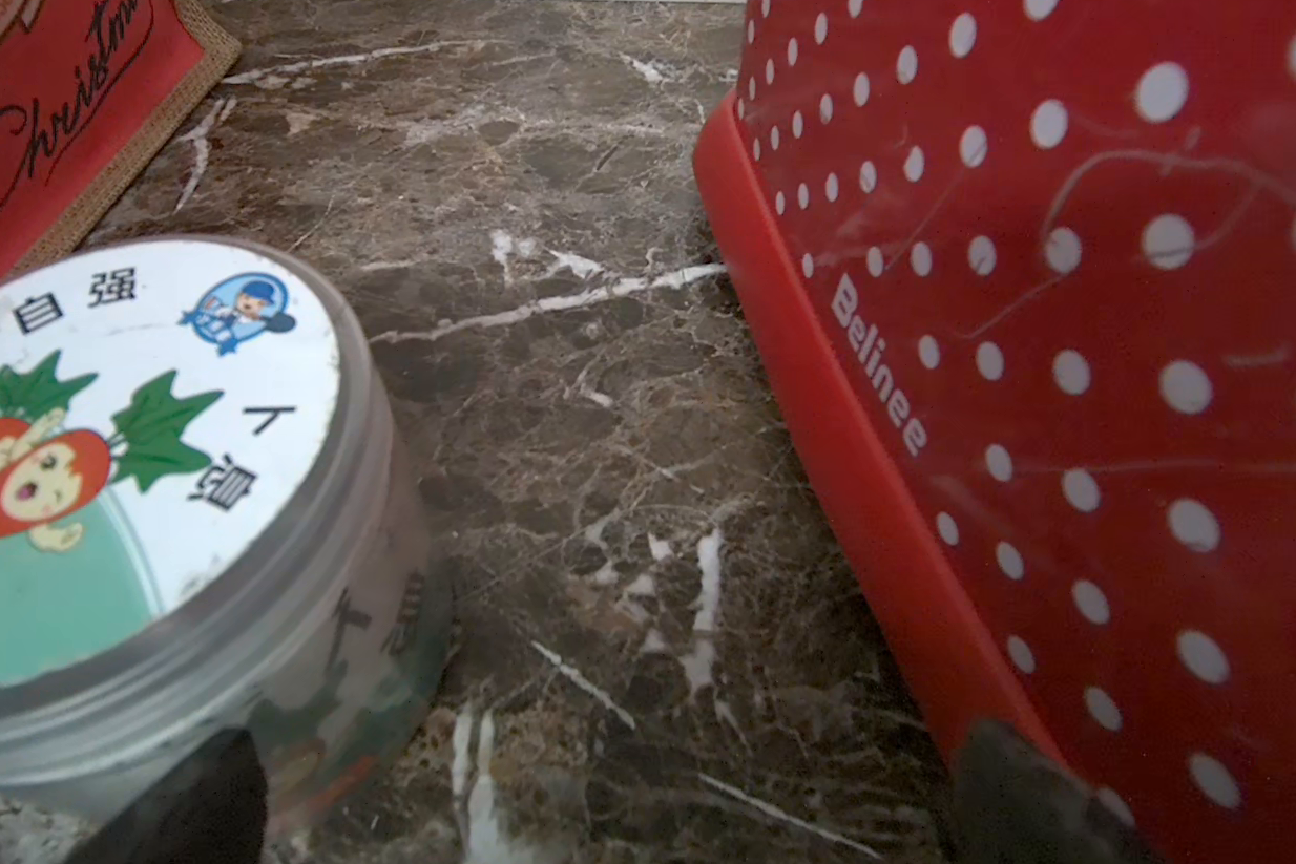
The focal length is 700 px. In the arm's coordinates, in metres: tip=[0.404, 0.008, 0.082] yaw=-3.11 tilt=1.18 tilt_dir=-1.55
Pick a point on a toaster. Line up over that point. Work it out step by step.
Toaster: pixel (1239, 279)
Where the gripper would land: (608, 851)
Offset right in the picture ≈ 0.071 m
Offset up in the picture ≈ 0.036 m
Picture right, in the arm's axes = (cos(yaw), sin(yaw)) = (cos(-3.11), sin(-3.11)) = (-1.000, -0.032)
Picture up, in the arm's axes = (-sin(yaw), cos(yaw)) = (0.032, -1.000)
Move = offset right × picture right + offset up × picture up = 0.071 × (-1.000, -0.032) + 0.036 × (0.032, -1.000) = (-0.070, -0.038) m
Goal = tip + move = (0.404, 0.008) + (-0.070, -0.038) = (0.334, -0.030) m
Length of the move = √((-0.070)² + (-0.038)²) = 0.080 m
Lined up to begin with (within 0.02 m)? 0.080 ≥ 0.02, so no
